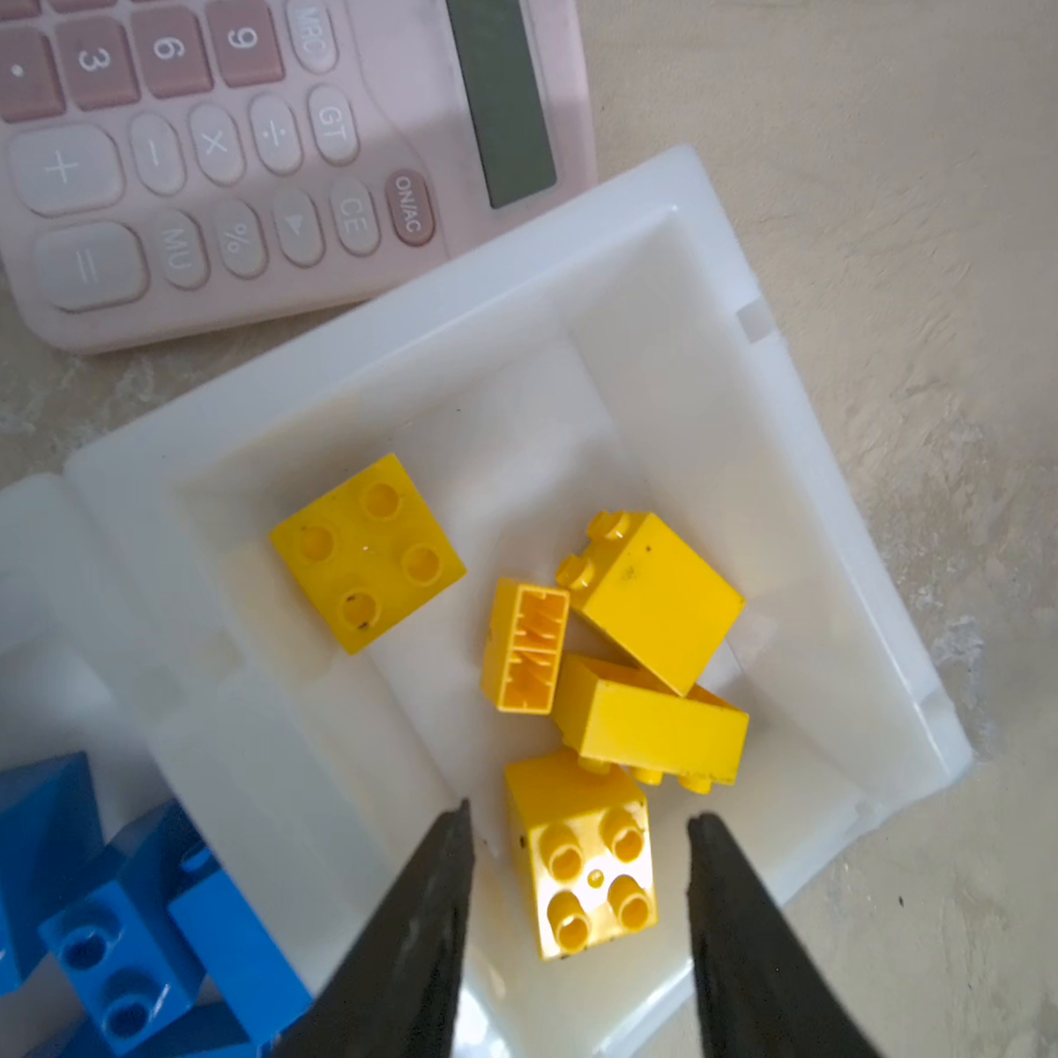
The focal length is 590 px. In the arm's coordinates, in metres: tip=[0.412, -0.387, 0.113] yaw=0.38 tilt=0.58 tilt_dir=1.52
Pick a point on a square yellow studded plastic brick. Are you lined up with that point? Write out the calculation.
Square yellow studded plastic brick: pixel (587, 860)
Where the gripper would land: (501, 708)
Offset right in the picture ≈ 0.016 m
Offset up in the picture ≈ -0.027 m
Picture right, in the arm's axes = (cos(yaw), sin(yaw)) = (cos(0.38), sin(0.38)) = (0.929, 0.371)
Picture up, in the arm's axes = (-sin(yaw), cos(yaw)) = (-0.371, 0.929)
Move = offset right × picture right + offset up × picture up = 0.016 × (0.929, 0.371) + (-0.027) × (-0.371, 0.929) = (0.025, -0.019) m
Goal = tip + move = (0.412, -0.387) + (0.025, -0.019) = (0.437, -0.406) m
Length of the move = √(0.025² + (-0.019)²) = 0.031 m
Lined up (within 0.02 m)? 0.031 ≥ 0.02, so no
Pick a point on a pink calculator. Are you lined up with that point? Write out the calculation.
Pink calculator: pixel (226, 166)
Where the gripper would land: (501, 708)
Offset right in the picture ≈ -0.071 m
Offset up in the picture ≈ 0.132 m
Picture right, in the arm's axes = (cos(yaw), sin(yaw)) = (cos(0.38), sin(0.38)) = (0.929, 0.371)
Picture up, in the arm's axes = (-sin(yaw), cos(yaw)) = (-0.371, 0.929)
Move = offset right × picture right + offset up × picture up = -0.071 × (0.929, 0.371) + 0.132 × (-0.371, 0.929) = (-0.115, 0.096) m
Goal = tip + move = (0.412, -0.387) + (-0.115, 0.096) = (0.297, -0.291) m
Length of the move = √((-0.115)² + 0.096²) = 0.150 m
Lined up (within 0.02 m)? 0.150 ≥ 0.02, so no
